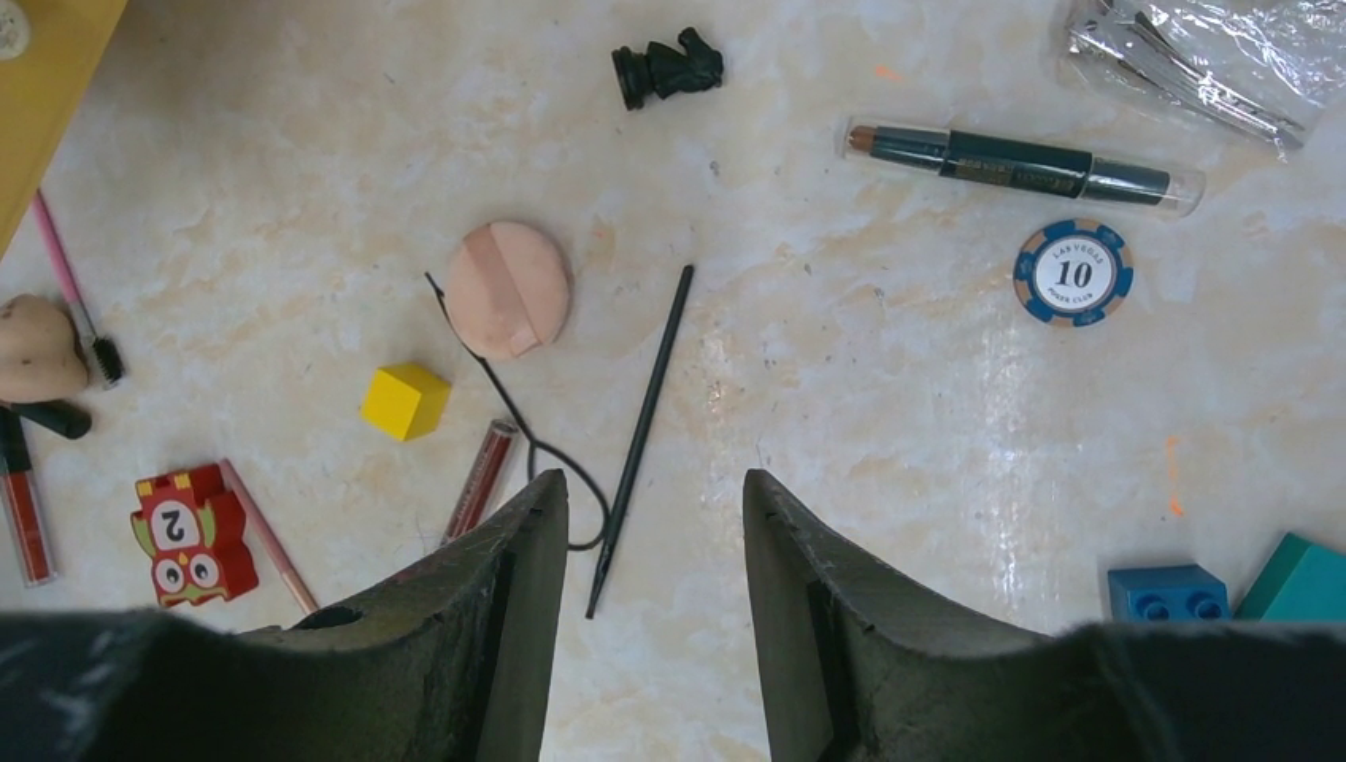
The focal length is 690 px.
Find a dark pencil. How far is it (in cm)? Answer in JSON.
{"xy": [1024, 164], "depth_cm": 24.3}
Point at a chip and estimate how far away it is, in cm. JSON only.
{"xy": [1073, 270], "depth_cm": 25.4}
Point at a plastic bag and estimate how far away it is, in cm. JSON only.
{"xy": [1207, 48], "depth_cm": 23.4}
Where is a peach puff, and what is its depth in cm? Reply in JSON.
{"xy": [505, 291], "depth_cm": 29.7}
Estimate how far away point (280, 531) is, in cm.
35.5
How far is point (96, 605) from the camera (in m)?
0.39
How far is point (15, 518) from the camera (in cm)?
38.3
